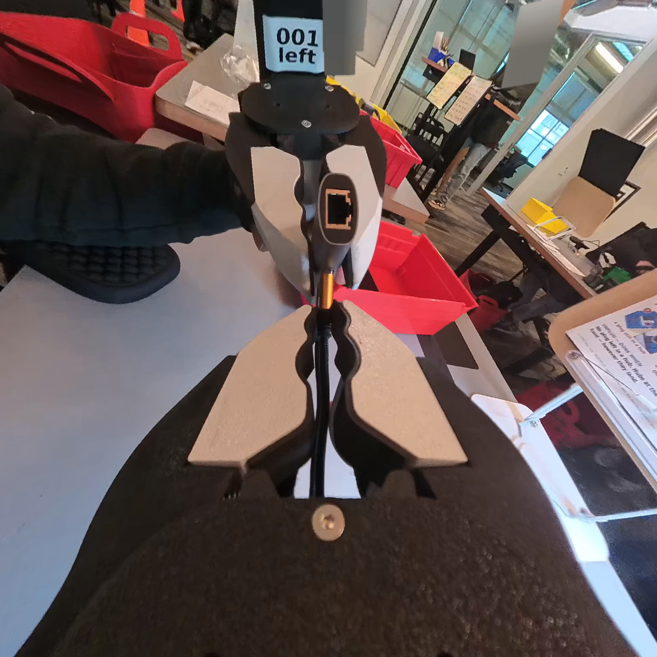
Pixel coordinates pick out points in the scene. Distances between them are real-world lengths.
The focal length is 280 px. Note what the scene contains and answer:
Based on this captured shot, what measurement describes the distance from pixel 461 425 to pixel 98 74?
0.840 metres

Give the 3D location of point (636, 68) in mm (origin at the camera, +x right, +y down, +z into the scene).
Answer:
(3661, -3092, 3275)

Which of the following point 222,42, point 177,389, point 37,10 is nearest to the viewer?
point 177,389

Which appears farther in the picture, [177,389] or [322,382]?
[177,389]

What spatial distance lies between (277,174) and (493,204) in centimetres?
224.4

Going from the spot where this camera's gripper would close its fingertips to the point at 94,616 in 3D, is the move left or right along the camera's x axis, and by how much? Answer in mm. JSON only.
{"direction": "left", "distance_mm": 33}

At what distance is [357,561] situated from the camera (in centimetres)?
4.5

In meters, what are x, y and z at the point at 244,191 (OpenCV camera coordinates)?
(-0.043, -0.071, 0.142)

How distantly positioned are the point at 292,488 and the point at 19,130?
410 mm

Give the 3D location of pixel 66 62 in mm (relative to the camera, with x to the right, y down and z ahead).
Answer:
(-454, -462, 478)

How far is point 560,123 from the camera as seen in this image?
4.369m

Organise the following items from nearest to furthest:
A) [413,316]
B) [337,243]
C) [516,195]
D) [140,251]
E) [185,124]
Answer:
[337,243] → [140,251] → [413,316] → [185,124] → [516,195]

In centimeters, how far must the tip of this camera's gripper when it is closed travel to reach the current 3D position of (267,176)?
8.0

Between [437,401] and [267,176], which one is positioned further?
[267,176]

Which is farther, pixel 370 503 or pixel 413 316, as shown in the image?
pixel 413 316

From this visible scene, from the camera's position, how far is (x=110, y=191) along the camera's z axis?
0.877 ft

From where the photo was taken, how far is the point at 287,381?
85 millimetres

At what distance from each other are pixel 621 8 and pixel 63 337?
653.6 cm

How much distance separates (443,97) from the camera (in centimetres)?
242.9

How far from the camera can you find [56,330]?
276 mm

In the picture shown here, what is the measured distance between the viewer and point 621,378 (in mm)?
332

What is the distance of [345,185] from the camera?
10.8 centimetres

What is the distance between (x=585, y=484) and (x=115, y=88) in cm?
254.5

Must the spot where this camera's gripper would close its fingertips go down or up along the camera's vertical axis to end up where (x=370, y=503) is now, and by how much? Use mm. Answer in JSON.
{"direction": "down", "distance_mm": 41}

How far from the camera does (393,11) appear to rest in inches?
179.79

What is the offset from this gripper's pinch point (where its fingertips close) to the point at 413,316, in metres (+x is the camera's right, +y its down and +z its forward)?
(0.141, -0.011, 0.312)

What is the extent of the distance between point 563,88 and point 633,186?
3.470 meters
